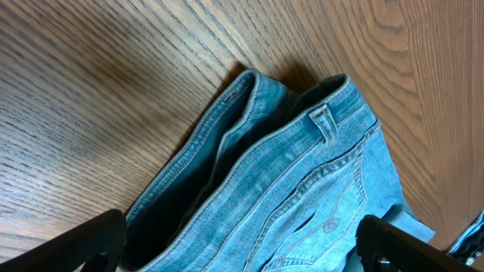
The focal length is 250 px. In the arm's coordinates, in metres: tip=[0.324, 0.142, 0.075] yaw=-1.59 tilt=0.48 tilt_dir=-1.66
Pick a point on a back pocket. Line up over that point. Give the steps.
Back pocket: pixel (321, 238)
Spot straight below the gripper: (182, 132)
Gap right in the image: about 0.145 m
Gap up in the image: about -0.167 m
Image right, in the arm's axes = (cos(yaw), sin(yaw)) = (cos(-1.59), sin(-1.59)) = (-0.019, -1.000)
Image up, in the arm's axes = (-sin(yaw), cos(yaw)) = (1.000, -0.019)
Move = gap right * image right + gap up * image up = 0.145 * (-0.019, -1.000) + (-0.167) * (1.000, -0.019) = (-0.170, -0.142) m
Target = tip + move = (0.324, 0.142) + (-0.170, -0.142) = (0.154, 0.000) m
Distance to move = sqrt((-0.170)^2 + (-0.142)^2) = 0.222 m
Lined up to begin with (within 0.02 m)? 0.222 >= 0.02, so no
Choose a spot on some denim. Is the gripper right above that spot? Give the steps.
Denim: pixel (254, 204)
Spot straight below the gripper: (182, 132)
Gap right in the image: about 0.039 m
Gap up in the image: about -0.052 m
Image right, in the arm's axes = (cos(yaw), sin(yaw)) = (cos(-1.59), sin(-1.59)) = (-0.019, -1.000)
Image up, in the arm's axes = (-sin(yaw), cos(yaw)) = (1.000, -0.019)
Move = gap right * image right + gap up * image up = 0.039 * (-0.019, -1.000) + (-0.052) * (1.000, -0.019) = (-0.053, -0.038) m
Target = tip + move = (0.324, 0.142) + (-0.053, -0.038) = (0.271, 0.104) m
Distance to move = sqrt((-0.053)^2 + (-0.038)^2) = 0.065 m
Lined up (within 0.02 m)? 0.065 >= 0.02, so no
